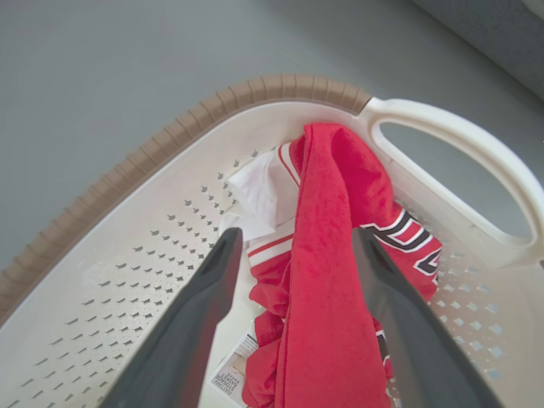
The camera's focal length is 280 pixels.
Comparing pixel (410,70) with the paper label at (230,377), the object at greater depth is pixel (410,70).
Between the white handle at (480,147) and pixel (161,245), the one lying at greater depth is pixel (161,245).
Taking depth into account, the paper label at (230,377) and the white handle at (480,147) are 28.4 cm apart.
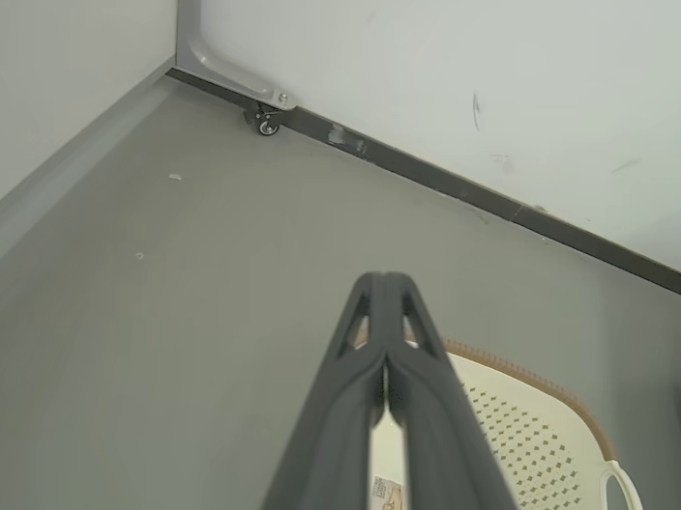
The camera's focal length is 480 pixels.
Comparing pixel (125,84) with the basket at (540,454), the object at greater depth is pixel (125,84).
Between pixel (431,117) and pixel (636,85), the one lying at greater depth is pixel (431,117).
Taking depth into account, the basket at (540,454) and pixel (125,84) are 71.8 cm apart.
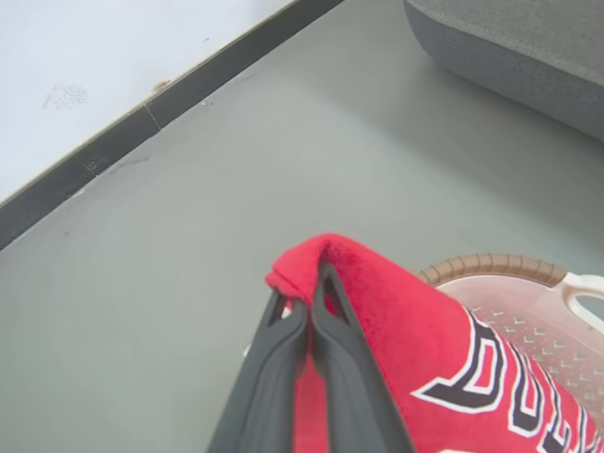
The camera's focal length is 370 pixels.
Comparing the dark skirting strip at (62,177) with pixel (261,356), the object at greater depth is the dark skirting strip at (62,177).
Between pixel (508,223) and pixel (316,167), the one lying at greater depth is pixel (316,167).
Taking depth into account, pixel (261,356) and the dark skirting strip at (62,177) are 53.3 cm apart.
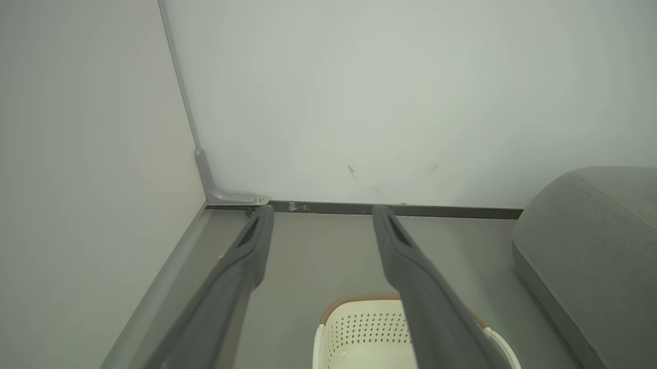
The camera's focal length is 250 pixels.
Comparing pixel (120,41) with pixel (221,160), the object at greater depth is pixel (221,160).
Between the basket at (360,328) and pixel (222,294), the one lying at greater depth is the basket at (360,328).
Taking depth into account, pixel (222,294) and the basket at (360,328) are 52.5 cm apart.
